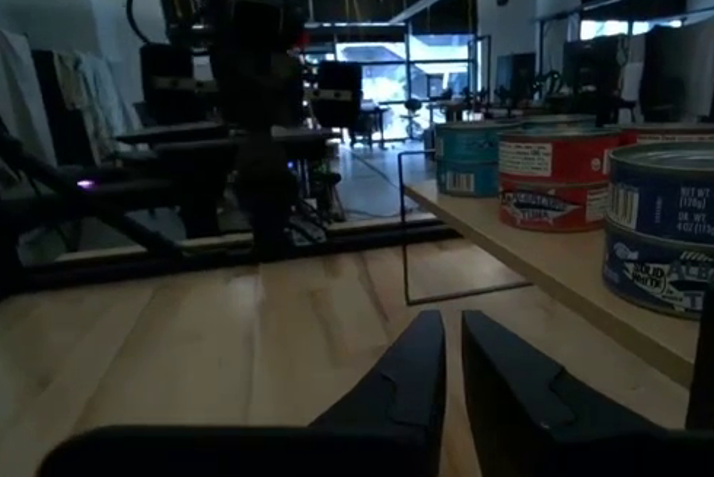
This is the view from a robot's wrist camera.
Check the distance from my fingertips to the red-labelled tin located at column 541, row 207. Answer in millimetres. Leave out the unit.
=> 237
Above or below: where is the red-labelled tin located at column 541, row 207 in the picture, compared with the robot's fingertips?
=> above
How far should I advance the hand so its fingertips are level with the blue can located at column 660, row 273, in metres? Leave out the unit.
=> 0.084
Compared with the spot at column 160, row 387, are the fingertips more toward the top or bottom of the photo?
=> top
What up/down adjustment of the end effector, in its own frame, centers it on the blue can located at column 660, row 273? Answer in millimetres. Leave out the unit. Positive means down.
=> 23
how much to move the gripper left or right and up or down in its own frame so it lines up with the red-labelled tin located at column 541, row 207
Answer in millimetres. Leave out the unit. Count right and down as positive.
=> (82, 32)
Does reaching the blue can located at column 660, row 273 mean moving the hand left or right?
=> right
